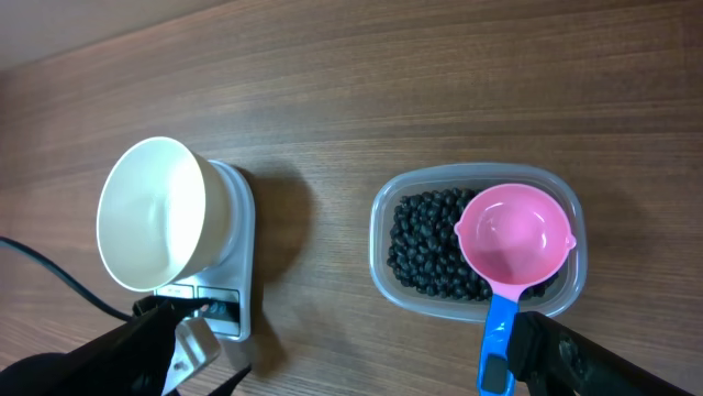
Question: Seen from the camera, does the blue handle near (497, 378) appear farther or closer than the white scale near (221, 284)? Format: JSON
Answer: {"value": "closer"}

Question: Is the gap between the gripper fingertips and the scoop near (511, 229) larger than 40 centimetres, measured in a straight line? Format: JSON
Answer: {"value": false}

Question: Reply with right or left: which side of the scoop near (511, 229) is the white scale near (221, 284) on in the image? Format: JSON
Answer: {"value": "left"}

